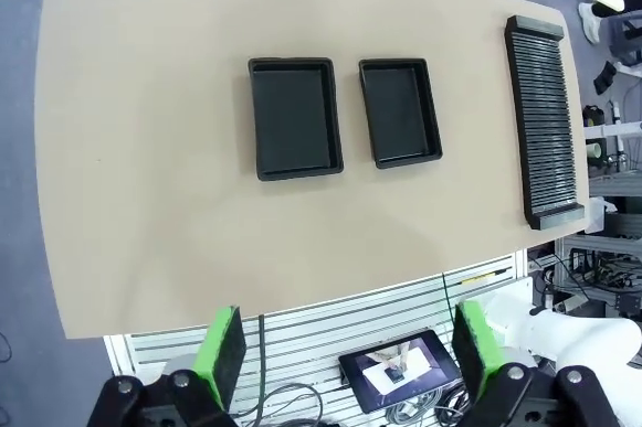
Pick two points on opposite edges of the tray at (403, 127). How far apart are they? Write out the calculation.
Real span ≈ 18.8 cm
Opposite edges: (391, 59), (409, 164)
Span in the image = √((409 − 391)² + (164 − 59)²) = 107 px
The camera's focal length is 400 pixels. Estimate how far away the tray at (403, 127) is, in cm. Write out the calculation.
Distance = focal length × real span ÷ span in the image = 400 × 18.8 ÷ 107 = 70.3 cm
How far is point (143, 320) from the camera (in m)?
0.545
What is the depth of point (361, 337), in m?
0.841
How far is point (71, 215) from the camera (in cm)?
50.0
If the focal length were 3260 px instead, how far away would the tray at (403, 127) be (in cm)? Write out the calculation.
Distance = focal length × real span ÷ span in the image = 3260 × 18.8 ÷ 107 = 572.8 cm
